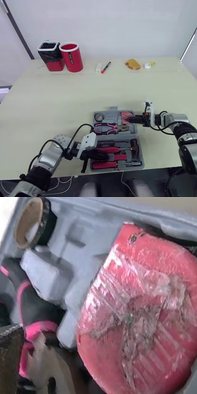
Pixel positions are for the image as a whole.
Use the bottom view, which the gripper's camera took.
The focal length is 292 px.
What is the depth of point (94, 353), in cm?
11.1
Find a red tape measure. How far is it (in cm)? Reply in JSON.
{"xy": [148, 330], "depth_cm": 9.6}
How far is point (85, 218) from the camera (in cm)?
15.6
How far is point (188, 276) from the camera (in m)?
0.090
